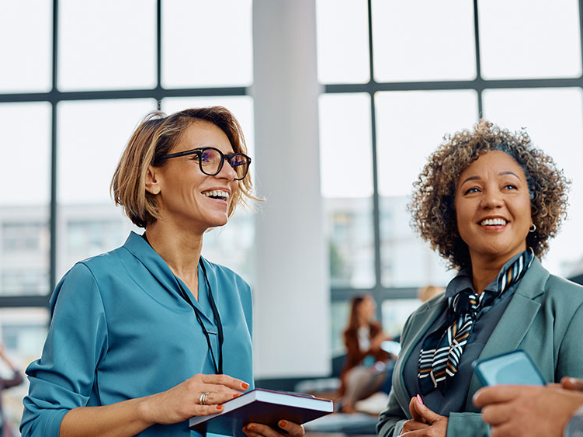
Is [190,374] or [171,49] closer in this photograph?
[190,374]

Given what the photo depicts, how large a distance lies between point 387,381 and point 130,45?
4.66 metres

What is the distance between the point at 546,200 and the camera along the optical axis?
2.01m

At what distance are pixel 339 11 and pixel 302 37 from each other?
3.47 ft

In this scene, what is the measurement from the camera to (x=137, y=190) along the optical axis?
1861mm

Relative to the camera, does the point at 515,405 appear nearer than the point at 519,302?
Yes

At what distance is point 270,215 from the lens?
22.6ft

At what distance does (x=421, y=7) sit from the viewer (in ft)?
25.7

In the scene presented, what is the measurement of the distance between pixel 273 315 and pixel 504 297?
17.2 ft

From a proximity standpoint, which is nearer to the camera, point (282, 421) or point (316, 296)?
point (282, 421)

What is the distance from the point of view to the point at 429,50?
775 centimetres

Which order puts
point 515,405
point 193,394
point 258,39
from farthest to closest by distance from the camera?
point 258,39 → point 193,394 → point 515,405

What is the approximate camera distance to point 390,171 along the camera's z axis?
7517mm

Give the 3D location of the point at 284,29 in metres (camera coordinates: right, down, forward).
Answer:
(-0.07, -1.81, 6.96)

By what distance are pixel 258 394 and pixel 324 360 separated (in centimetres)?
576

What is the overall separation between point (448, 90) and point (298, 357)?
316 centimetres

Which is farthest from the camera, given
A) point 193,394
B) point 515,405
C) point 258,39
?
point 258,39

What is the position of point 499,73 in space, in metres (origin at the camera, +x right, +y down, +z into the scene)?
(2.18, -1.52, 7.61)

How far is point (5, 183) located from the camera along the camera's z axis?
748cm

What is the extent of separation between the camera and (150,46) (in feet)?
25.2

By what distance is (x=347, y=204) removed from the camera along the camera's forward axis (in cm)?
758

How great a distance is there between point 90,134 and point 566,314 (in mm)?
6586

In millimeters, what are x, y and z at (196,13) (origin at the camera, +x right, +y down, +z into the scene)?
(-1013, -2193, 7780)
